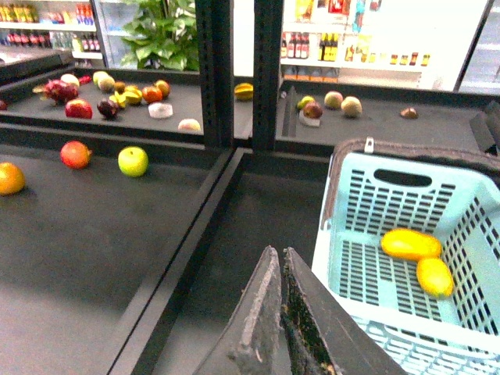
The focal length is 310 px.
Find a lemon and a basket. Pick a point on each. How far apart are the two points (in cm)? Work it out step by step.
Lemon: at (433, 276), depth ≈ 55.8 cm
Basket: at (352, 233), depth ≈ 69.8 cm
Gap across the image ≈ 11.7 cm
Depth gap = 69.8 - 55.8 = 14.0 cm
Straight-line distance = √(gap across the image² + depth gap²) = √(11.7² + 14.0²) = 18.2 cm
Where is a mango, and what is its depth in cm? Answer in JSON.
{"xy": [411, 243], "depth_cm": 62.1}
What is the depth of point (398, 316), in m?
0.322
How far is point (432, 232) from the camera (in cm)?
64.4
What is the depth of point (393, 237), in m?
0.636
